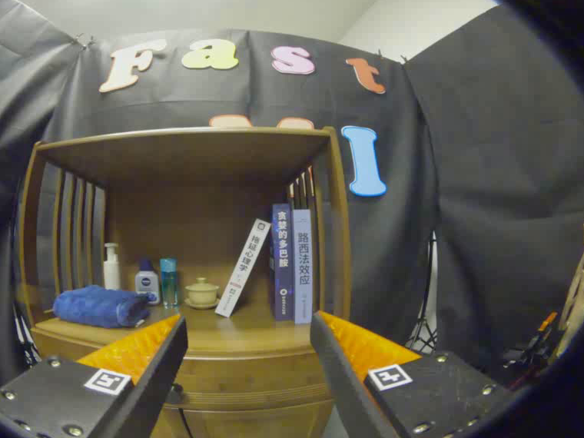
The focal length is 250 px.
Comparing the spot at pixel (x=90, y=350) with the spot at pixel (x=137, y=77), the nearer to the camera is the spot at pixel (x=90, y=350).
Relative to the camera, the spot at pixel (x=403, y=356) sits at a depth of 9 centimeters.
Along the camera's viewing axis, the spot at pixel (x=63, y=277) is 34 centimeters out.
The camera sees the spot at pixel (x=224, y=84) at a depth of 76 centimeters.
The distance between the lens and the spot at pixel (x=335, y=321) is 13 centimeters.
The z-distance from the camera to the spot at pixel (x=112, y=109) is 64 centimeters.
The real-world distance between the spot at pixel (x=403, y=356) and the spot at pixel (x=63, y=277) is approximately 57 centimeters.
